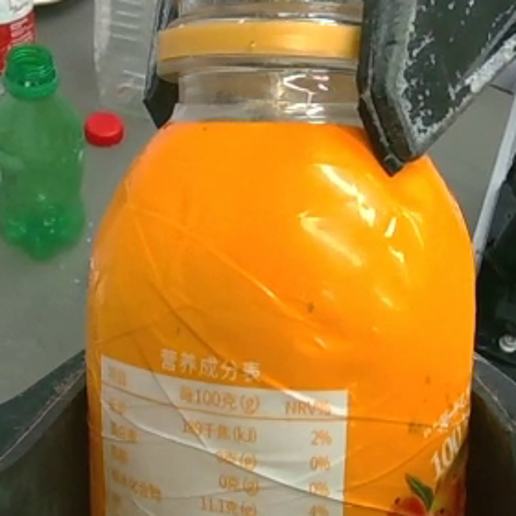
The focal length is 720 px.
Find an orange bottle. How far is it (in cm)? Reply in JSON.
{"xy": [282, 299], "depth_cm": 9.0}
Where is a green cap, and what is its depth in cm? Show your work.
Position in the image: (32, 78)
Edge pixels: (31, 45), (31, 98)
Apparent size = 98 - 45 = 53 px
Actual size ≈ 3.2 cm
Distance = focal length * actual size / apparent size = 720 * 3.2 / 53 = 43.5 cm
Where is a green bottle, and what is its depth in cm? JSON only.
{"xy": [32, 124], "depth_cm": 42.4}
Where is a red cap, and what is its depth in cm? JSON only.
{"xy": [102, 128], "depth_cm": 59.2}
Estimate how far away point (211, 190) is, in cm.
9.6
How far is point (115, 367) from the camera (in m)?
0.100
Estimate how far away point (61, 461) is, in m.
0.085
